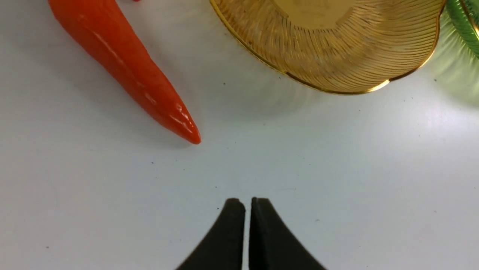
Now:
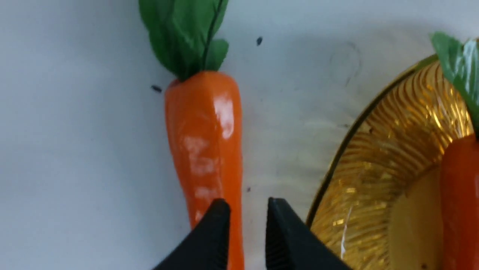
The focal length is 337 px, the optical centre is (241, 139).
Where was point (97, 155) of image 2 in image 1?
out of view
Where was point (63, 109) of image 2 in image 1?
out of view
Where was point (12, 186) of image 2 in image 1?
out of view
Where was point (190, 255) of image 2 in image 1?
on the gripper
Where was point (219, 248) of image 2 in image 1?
on the gripper
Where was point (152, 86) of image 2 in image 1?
out of view
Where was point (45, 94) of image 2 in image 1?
out of view
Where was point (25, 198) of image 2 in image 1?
out of view
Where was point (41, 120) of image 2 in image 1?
out of view
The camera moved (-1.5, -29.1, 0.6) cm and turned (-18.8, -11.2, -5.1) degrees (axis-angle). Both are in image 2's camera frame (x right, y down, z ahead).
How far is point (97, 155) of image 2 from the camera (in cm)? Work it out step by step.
Same point in image 1: out of view, so can't triangulate
Depth ≈ 19.2 cm
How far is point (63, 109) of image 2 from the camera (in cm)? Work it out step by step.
Same point in image 1: out of view, so can't triangulate
Depth ≈ 18.6 cm
